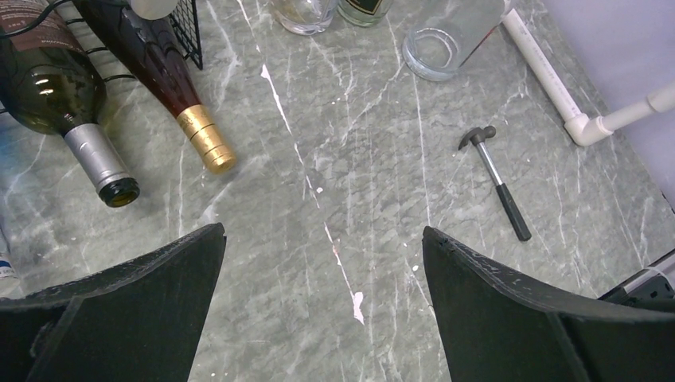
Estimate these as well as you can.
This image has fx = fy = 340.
How far forward must the end effector still travel before its fingertips draw level with the gold cap? Round it.
0.17 m
From the jaws, how far left or right is the gold cap? Round it.
Left: 0.13 m
